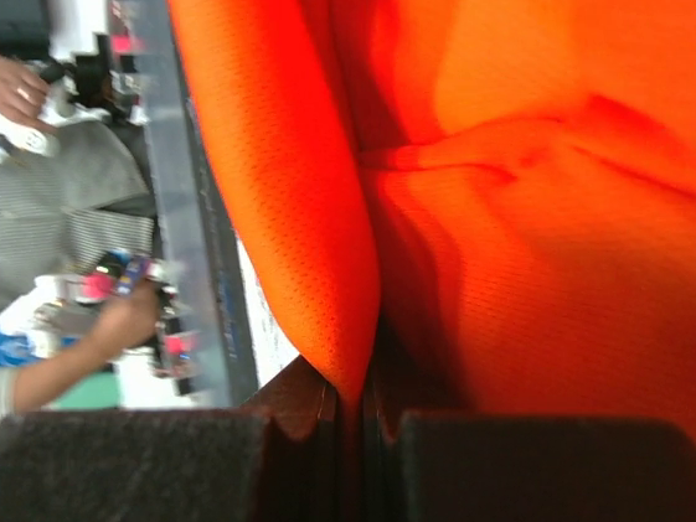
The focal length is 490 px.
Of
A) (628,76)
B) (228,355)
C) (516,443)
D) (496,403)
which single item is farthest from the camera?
(228,355)

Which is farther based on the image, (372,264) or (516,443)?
(372,264)

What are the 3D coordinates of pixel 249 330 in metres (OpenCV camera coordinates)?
(-0.066, 0.047, 0.330)

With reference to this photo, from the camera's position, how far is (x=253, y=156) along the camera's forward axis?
91mm

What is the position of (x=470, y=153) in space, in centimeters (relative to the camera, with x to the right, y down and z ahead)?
(2.3, -2.0, 8.9)

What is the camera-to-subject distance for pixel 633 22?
0.064 metres

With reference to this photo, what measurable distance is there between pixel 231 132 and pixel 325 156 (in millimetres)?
18

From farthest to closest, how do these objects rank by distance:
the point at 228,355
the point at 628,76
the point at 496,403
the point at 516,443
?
the point at 228,355 → the point at 496,403 → the point at 628,76 → the point at 516,443

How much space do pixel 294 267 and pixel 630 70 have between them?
0.062 meters

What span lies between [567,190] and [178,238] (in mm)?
609

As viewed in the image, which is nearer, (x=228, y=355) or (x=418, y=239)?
(x=418, y=239)

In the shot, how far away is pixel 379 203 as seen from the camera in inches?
4.12

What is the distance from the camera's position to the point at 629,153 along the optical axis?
0.221 ft

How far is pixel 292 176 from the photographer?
0.091 meters

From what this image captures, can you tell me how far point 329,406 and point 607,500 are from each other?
2.14 inches

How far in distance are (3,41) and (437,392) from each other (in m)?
2.606

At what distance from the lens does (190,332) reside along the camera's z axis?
69.8 cm

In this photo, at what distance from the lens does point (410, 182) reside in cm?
9.8

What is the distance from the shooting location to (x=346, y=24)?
11.6 cm

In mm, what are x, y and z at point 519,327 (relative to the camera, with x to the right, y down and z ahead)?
(29, 11, 81)

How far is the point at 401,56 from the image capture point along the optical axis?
4.12 inches

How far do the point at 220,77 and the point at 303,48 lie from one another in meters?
0.018

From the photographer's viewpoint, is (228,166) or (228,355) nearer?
(228,166)
